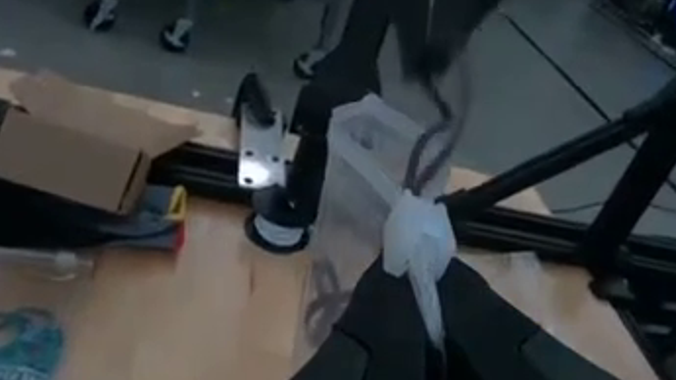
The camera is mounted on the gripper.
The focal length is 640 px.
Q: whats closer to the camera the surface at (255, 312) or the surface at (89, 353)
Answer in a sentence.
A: Comparing the surface at (255, 312) with the surface at (89, 353), the nearer to the camera is the surface at (89, 353).
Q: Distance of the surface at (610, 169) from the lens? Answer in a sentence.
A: The estimated depth of the surface at (610, 169) from the camera is 3112mm.
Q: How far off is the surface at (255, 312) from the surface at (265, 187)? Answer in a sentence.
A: Measured in 3D, the distance from the surface at (265, 187) to the surface at (255, 312) is 164mm.
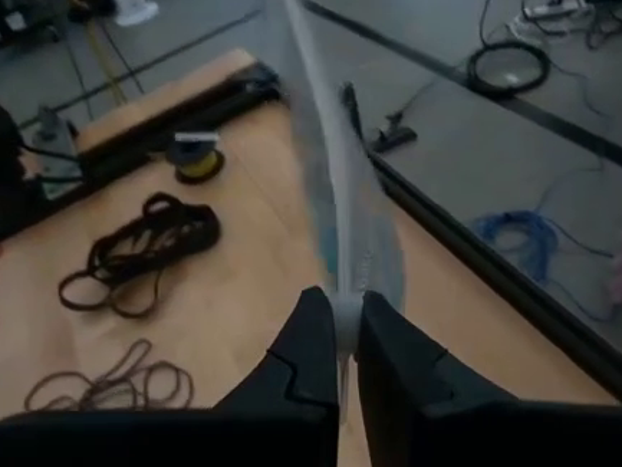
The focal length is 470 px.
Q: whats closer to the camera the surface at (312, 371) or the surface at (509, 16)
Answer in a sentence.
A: Comparing the surface at (312, 371) with the surface at (509, 16), the nearer to the camera is the surface at (312, 371).
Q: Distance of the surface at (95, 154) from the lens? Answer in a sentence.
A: The estimated depth of the surface at (95, 154) from the camera is 642mm.
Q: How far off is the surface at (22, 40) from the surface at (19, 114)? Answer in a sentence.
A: Measured in 3D, the distance from the surface at (19, 114) to the surface at (22, 40) is 1066mm.
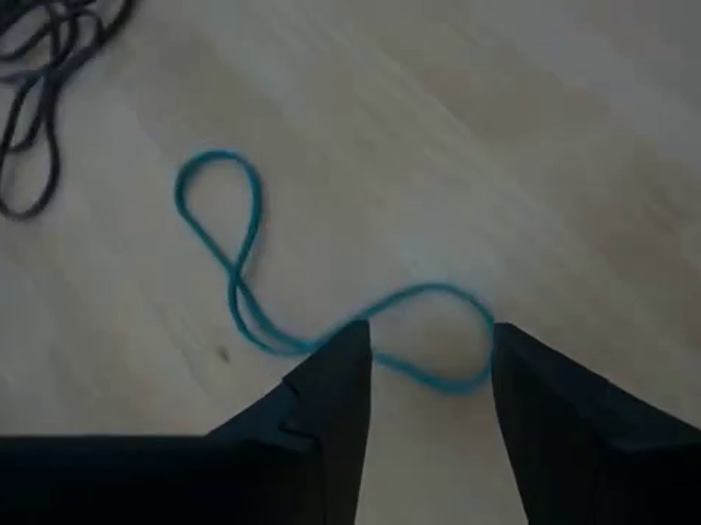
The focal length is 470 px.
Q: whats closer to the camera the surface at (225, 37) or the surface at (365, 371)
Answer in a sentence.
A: Comparing the surface at (225, 37) with the surface at (365, 371), the nearer to the camera is the surface at (365, 371).
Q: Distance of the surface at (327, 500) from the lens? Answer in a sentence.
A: The estimated depth of the surface at (327, 500) from the camera is 65mm.
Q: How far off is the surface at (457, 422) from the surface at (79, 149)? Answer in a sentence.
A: Measured in 3D, the distance from the surface at (79, 149) to the surface at (457, 422) is 189mm.
